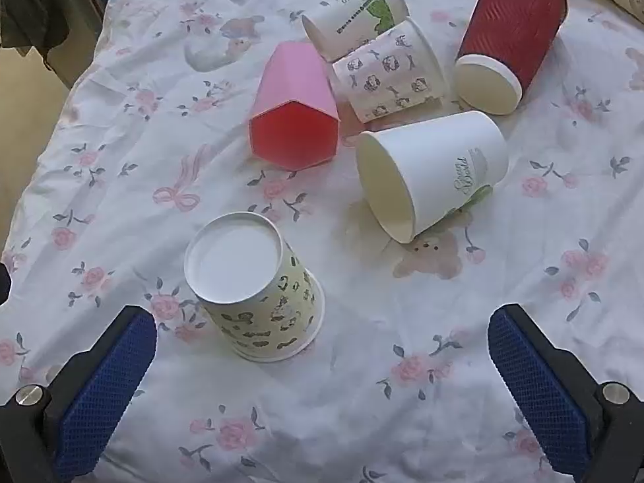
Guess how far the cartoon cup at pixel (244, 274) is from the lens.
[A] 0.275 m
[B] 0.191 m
[B] 0.191 m
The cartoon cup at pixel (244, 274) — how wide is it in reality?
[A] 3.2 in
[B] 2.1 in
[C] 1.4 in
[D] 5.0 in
[B] 2.1 in
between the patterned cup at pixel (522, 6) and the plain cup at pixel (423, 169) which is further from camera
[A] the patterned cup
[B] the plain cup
[A] the patterned cup
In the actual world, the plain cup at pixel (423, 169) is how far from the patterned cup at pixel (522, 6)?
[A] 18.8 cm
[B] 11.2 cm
[A] 18.8 cm
